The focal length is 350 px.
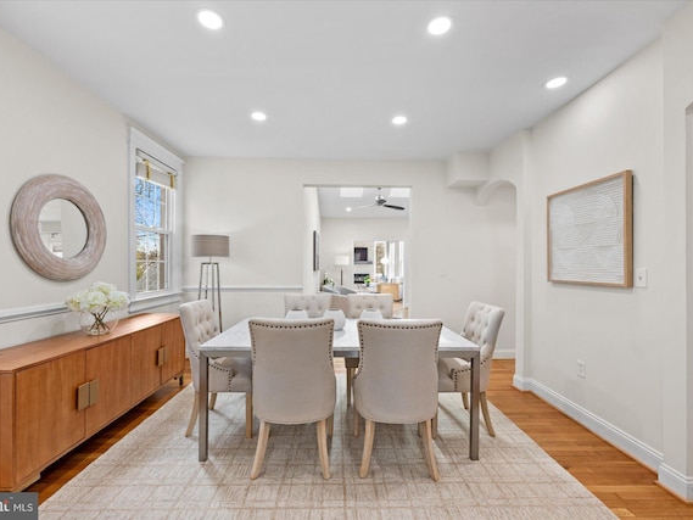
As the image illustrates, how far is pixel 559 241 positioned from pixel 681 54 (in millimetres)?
1472

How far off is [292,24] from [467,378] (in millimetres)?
2429

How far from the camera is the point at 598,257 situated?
255 cm

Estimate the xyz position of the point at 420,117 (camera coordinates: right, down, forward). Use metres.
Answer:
(0.68, -1.32, 3.24)

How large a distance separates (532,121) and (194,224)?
4000 millimetres

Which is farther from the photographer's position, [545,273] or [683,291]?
[545,273]

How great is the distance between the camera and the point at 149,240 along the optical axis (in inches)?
153

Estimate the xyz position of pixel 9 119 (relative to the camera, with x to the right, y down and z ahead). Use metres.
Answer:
(-2.04, -0.85, 2.09)

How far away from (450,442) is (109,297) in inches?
102

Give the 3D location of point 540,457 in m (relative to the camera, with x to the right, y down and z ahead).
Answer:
(1.24, 1.26, 2.25)

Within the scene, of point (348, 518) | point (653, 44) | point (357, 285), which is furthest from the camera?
point (357, 285)

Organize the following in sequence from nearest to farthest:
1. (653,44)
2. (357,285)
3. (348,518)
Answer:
1. (348,518)
2. (653,44)
3. (357,285)

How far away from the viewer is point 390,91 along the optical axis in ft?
8.96

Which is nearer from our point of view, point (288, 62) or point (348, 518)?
point (348, 518)

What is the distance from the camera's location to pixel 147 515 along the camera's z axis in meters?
1.71

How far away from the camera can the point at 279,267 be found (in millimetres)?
4547

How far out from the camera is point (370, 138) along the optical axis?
3768 mm

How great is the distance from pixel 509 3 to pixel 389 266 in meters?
10.0

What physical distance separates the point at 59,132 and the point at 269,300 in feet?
8.90

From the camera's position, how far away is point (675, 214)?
188 centimetres

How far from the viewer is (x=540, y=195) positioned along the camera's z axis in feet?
10.9

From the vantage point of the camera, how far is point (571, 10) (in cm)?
186

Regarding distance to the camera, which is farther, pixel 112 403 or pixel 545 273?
pixel 545 273
